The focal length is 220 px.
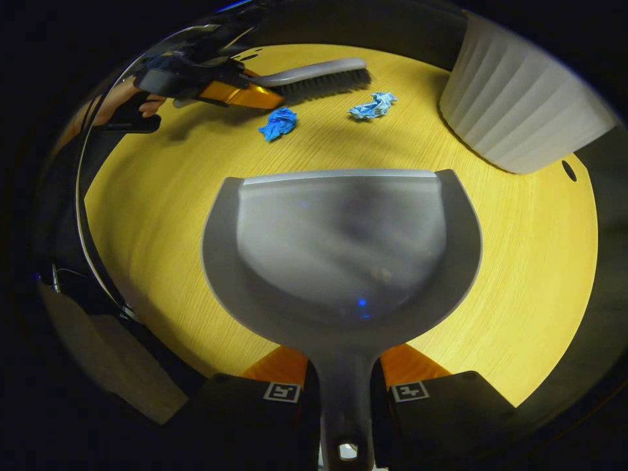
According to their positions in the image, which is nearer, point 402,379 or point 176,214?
point 402,379

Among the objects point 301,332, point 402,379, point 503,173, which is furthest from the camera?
point 503,173

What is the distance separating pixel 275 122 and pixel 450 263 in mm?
247

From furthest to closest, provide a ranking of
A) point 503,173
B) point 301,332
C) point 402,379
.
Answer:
point 503,173 > point 301,332 > point 402,379

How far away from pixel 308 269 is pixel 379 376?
0.109 metres

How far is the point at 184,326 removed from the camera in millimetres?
195

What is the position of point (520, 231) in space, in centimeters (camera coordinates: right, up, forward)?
(24.7, 0.8, 15.9)

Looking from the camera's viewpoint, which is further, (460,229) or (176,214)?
(176,214)

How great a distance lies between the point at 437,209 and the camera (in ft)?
0.520

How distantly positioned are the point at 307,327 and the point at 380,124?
0.260 meters

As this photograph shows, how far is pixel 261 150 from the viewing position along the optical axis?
0.749 ft

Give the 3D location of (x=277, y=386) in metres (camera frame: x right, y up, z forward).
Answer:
(-0.018, -0.072, 0.066)

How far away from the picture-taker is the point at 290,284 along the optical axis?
0.166 m

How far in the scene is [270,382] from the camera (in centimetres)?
6.9

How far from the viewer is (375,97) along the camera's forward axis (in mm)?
194

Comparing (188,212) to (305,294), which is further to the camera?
(188,212)

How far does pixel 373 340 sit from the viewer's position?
0.361 ft

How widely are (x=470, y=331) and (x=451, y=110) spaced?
0.993 ft

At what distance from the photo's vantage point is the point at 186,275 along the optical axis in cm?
20.8

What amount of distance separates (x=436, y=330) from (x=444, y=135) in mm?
264

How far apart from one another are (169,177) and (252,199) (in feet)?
0.603

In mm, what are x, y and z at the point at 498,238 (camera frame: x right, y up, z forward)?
(202, -2, 164)

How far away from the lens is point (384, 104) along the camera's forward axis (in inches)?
7.59
